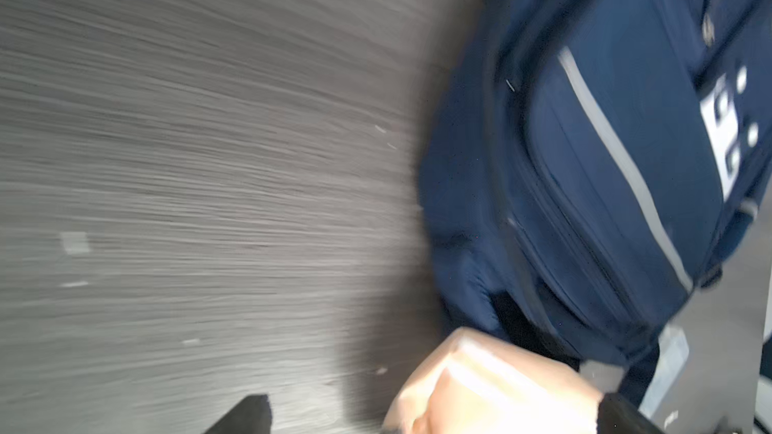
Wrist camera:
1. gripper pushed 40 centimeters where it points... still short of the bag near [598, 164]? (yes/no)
no
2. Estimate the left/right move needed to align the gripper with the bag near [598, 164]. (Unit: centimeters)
12.2 centimeters right
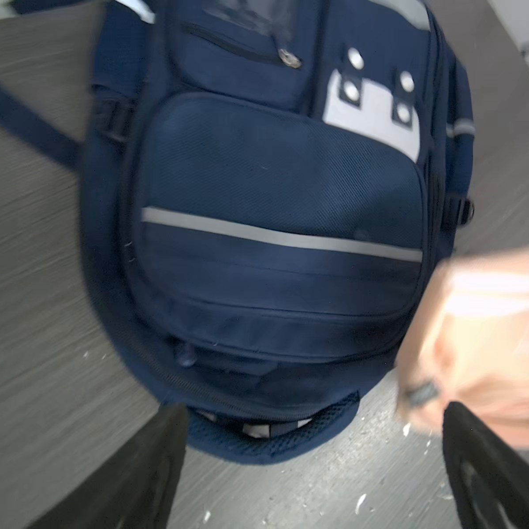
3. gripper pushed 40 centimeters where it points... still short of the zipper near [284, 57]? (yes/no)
no
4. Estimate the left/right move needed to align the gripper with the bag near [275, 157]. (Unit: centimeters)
2.4 centimeters left
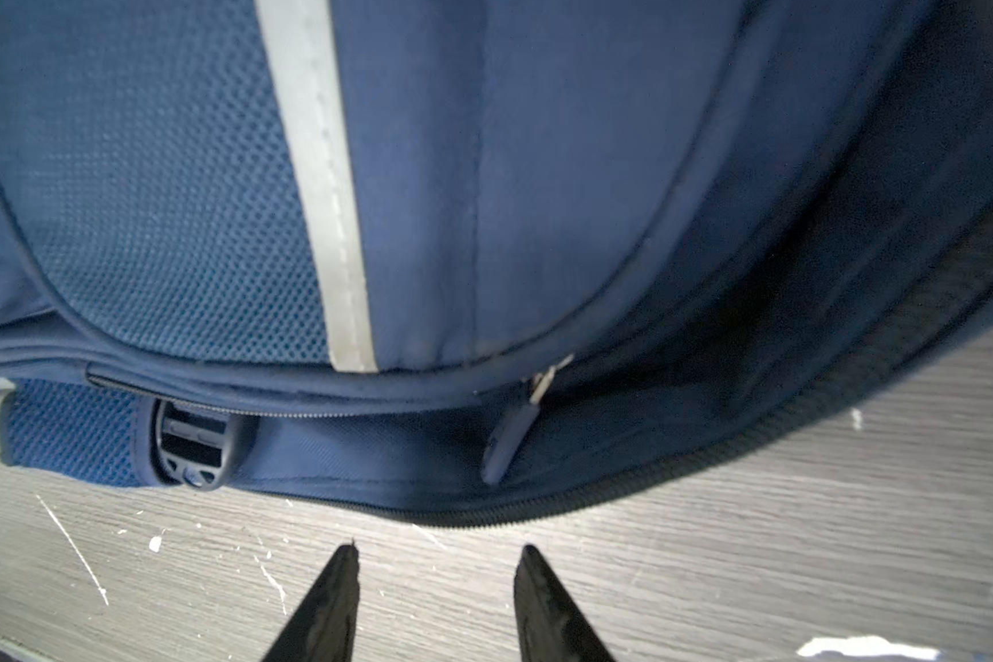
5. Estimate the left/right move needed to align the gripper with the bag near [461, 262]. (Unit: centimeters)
0.4 centimeters right
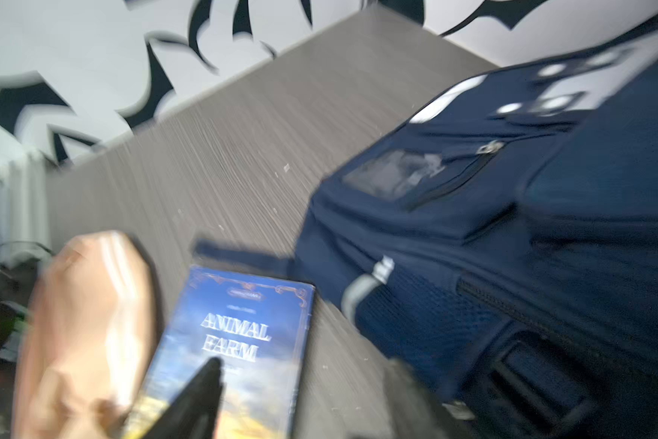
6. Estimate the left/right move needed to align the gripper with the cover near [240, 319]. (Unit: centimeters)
6.7 centimeters left
